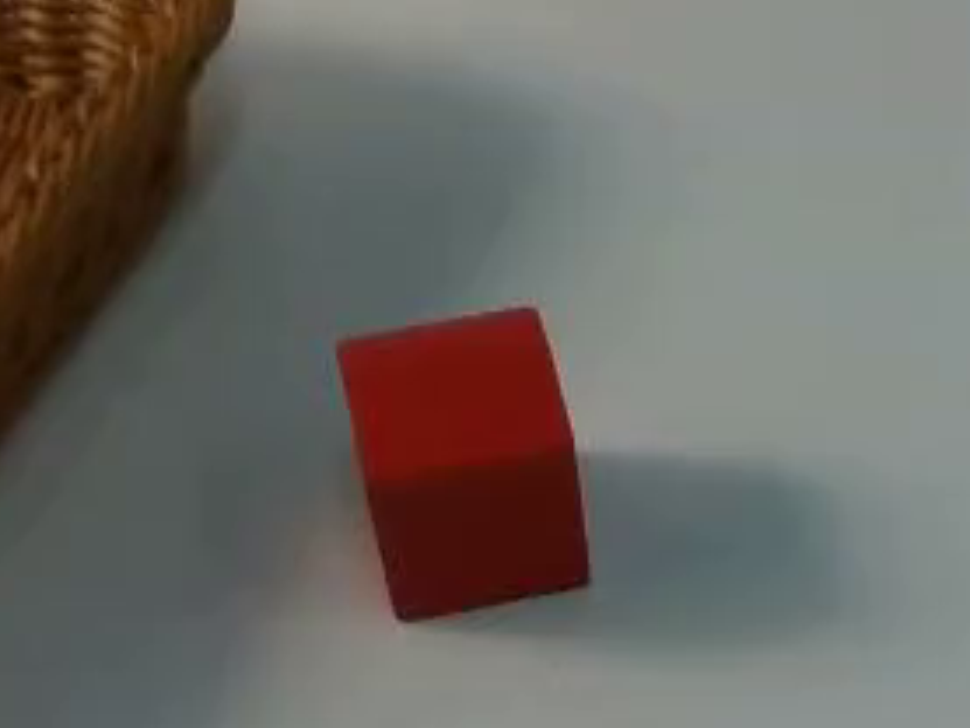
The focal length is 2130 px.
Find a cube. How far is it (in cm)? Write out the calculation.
Position in the image: (467, 463)
Edge pixels: (440, 323), (496, 605)
Span in pixels = √((496 − 440)² + (605 − 323)²) = 288 px
Physical span ≈ 6.8 cm
Distance from the camera = focal length × physical span ÷ span in pixels = 2130 × 6.8 ÷ 288 = 50.3 cm
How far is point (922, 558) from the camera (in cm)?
52.0
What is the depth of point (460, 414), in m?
0.484
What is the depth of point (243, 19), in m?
0.673
